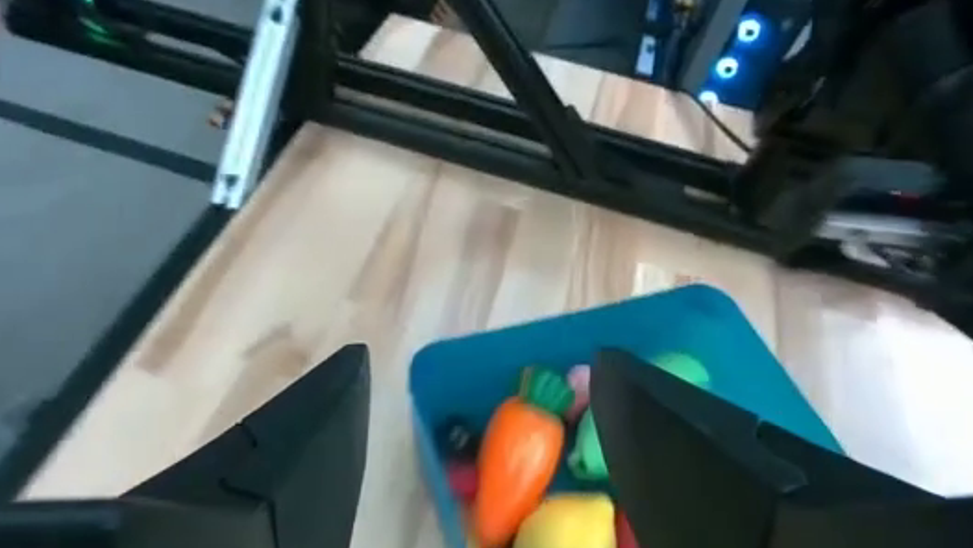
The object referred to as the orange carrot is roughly 2.6 in long.
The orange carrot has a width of 1.3 in.
